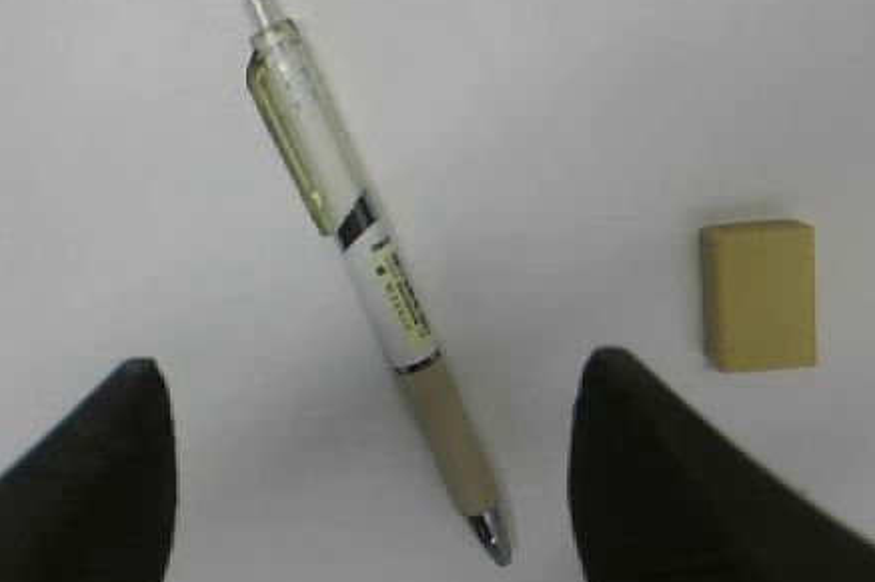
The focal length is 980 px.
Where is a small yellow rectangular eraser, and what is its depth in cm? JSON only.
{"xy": [757, 265], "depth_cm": 21.1}
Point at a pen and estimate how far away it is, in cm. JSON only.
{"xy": [287, 85], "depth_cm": 21.5}
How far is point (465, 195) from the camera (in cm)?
22.0
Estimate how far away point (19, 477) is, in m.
0.090
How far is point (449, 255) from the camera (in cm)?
22.2
